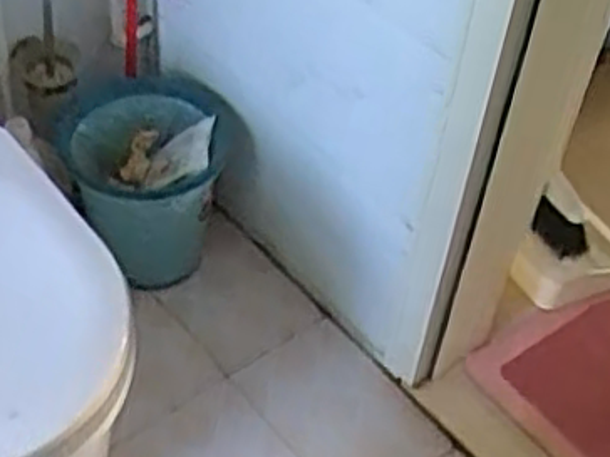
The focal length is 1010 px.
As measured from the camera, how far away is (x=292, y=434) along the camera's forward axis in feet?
5.08

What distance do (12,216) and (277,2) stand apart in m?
0.49

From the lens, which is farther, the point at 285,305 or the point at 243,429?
the point at 285,305

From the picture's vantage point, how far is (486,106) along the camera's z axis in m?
1.37

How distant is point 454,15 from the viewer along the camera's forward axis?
127.4 centimetres

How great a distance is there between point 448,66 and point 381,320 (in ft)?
1.67

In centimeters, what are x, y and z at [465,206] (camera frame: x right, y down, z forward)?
(23.3, -3.3, 151.4)

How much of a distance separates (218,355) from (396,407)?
28.5 cm

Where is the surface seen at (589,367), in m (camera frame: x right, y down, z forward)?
(0.443, 0.216, 1.662)

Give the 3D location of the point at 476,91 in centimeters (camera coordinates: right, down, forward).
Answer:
(22.4, -18.1, 134.1)

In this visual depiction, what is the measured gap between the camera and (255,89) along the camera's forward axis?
63.84 inches

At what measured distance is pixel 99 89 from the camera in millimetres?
1612

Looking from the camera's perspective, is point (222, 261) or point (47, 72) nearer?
point (47, 72)

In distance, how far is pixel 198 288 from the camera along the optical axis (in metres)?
1.66

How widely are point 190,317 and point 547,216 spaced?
586mm

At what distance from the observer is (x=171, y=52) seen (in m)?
1.71

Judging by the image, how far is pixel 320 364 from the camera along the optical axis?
1.64 m

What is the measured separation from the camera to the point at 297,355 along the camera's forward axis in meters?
1.64

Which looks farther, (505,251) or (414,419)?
(505,251)

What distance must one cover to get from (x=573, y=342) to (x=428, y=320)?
9.93 inches

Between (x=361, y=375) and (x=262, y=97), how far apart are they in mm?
471
